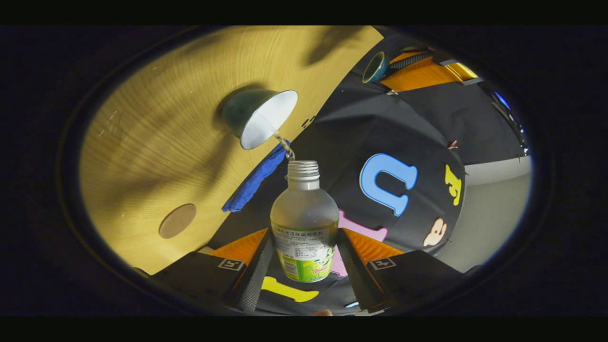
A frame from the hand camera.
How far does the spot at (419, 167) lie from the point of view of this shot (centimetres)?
~57.4 centimetres

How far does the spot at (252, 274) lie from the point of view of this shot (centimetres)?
~6.4 centimetres

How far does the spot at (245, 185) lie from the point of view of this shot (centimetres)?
~41.1 centimetres

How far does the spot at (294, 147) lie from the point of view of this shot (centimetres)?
~63.5 centimetres

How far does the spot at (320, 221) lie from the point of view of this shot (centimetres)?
~11.1 centimetres

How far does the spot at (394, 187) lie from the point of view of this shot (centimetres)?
~56.5 centimetres

